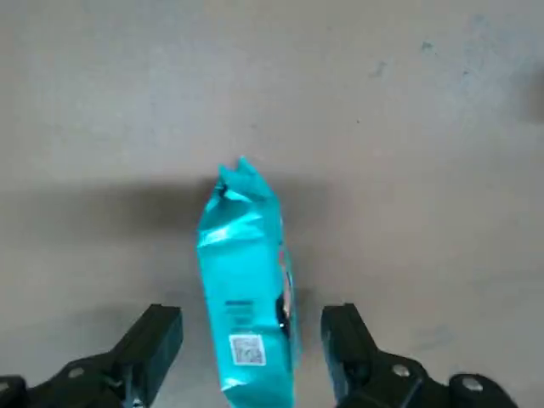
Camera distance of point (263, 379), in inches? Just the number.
5.9

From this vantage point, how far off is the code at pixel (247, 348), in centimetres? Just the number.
14.7

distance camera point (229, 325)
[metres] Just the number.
0.147

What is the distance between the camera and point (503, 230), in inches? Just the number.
8.9

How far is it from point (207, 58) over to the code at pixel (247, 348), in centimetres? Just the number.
14.1

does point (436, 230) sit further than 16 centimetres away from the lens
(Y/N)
Y.

